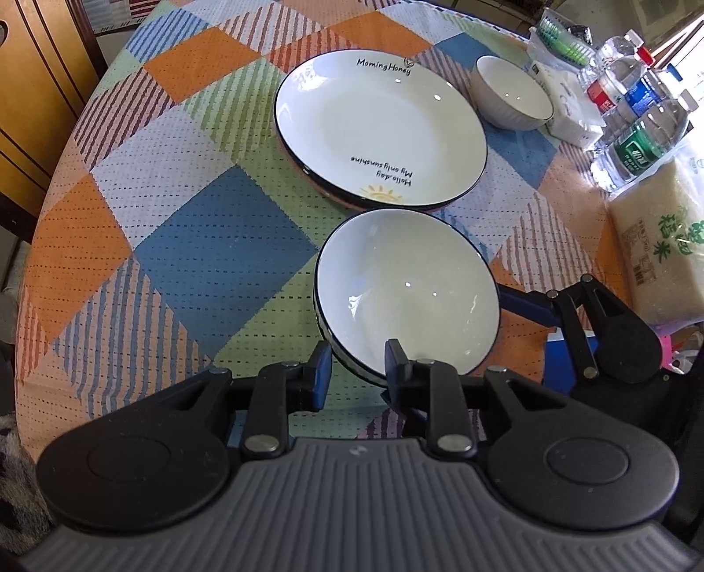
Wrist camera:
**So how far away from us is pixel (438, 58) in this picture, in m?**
roughly 0.41 m

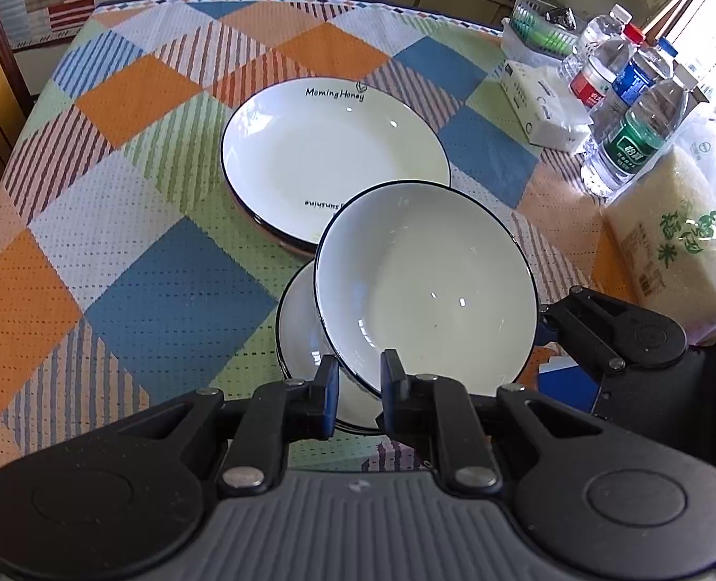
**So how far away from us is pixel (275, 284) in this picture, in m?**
roughly 0.32 m

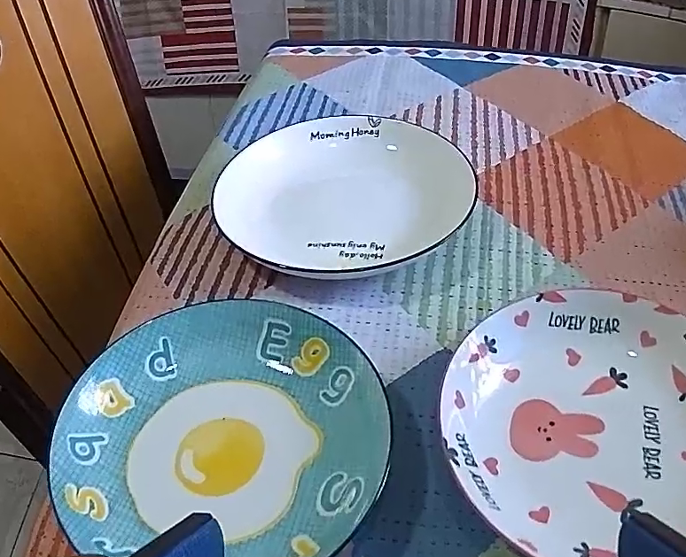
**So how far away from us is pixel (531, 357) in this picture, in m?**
roughly 0.40 m

